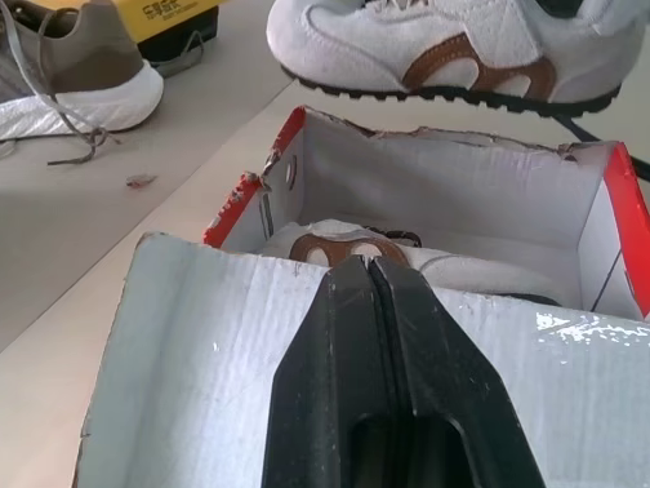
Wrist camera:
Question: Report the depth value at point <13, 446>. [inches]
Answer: 8.6 in

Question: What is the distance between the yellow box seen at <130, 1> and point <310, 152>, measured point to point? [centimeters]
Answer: 28.0 cm

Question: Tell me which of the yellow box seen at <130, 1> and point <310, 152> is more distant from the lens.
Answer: The yellow box seen at <130, 1>

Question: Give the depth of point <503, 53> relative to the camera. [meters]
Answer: 0.210 m

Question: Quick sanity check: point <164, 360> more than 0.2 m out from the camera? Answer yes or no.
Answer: No

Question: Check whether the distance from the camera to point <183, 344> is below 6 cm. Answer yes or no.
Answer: No

